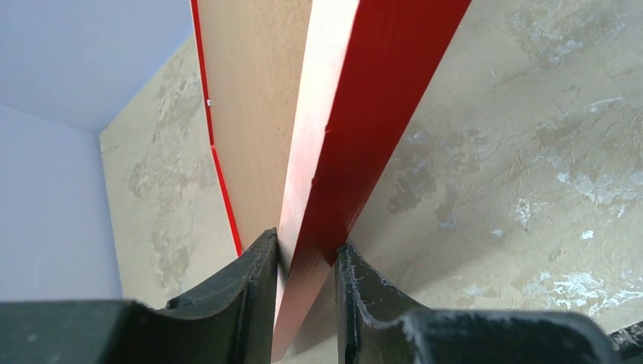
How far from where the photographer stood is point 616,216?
272mm

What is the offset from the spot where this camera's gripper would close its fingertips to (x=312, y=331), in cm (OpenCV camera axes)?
(-0.9, 15.0, 23.8)

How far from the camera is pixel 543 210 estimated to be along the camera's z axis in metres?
0.298

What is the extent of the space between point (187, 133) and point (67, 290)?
12.74 inches

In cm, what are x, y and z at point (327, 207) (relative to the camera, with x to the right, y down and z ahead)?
(0.0, 0.8, 11.0)

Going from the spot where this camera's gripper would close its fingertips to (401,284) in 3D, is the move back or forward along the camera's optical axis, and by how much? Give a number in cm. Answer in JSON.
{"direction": "forward", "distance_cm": 19.9}

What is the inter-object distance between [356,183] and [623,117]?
313 millimetres

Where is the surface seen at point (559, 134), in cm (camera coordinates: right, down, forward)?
(21.9, -4.7, 30.3)

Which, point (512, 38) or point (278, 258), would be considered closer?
point (278, 258)

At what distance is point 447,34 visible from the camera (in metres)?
0.070

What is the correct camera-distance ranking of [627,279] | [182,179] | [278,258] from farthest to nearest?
[182,179]
[627,279]
[278,258]

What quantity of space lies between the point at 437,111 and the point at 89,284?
629 mm

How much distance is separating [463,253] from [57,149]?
77.7cm

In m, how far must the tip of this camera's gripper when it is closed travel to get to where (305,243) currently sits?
0.025

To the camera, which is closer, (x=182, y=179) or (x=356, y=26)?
(x=356, y=26)

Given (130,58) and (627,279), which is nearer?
(627,279)

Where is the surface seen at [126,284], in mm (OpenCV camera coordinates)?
(-361, 179, 580)

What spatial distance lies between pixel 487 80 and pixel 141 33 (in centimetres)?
61.3

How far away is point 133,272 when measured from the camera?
577mm

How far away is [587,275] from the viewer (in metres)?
0.273

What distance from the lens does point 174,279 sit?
0.523 metres

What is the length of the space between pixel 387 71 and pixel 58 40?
728 mm

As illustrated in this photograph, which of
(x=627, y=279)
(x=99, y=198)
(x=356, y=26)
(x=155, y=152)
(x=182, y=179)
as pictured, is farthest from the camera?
(x=99, y=198)

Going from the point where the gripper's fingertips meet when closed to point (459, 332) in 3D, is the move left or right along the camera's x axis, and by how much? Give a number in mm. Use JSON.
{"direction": "right", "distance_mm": 21}

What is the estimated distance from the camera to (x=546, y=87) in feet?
1.036

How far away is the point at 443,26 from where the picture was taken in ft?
0.224

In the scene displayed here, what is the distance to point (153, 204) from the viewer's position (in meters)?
0.587
